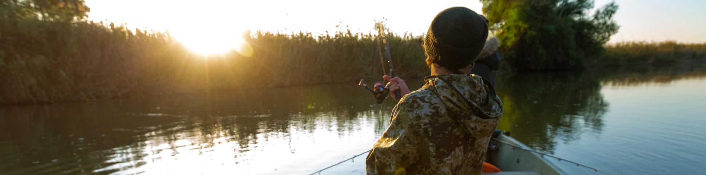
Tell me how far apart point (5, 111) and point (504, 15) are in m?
28.9

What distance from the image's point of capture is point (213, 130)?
24.5ft

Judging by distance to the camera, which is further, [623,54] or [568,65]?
[623,54]

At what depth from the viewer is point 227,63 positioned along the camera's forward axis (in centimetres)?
1628

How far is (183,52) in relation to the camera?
15.8 m

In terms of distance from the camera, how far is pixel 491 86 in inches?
56.0

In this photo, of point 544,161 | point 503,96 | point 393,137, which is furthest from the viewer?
point 503,96

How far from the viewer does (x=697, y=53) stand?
37.2 metres

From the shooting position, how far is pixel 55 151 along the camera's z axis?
6.20 metres

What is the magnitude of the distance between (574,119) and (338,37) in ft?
39.7

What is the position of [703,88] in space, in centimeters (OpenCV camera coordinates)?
(1066, 2, 1268)

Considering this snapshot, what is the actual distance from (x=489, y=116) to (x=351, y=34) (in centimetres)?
1757

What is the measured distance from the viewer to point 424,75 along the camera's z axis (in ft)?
68.7

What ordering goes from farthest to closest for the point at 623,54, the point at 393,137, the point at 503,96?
the point at 623,54
the point at 503,96
the point at 393,137

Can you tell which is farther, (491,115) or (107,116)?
(107,116)

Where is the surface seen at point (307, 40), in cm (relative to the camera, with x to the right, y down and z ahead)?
(-193, -199, 1777)

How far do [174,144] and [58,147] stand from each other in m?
1.82

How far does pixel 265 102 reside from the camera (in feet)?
38.2

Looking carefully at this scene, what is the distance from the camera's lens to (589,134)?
21.0ft

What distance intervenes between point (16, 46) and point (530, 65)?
28081mm

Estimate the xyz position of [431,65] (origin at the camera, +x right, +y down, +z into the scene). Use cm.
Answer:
(29, -8, 153)

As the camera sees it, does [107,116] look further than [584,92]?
No

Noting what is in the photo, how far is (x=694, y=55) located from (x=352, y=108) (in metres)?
41.1
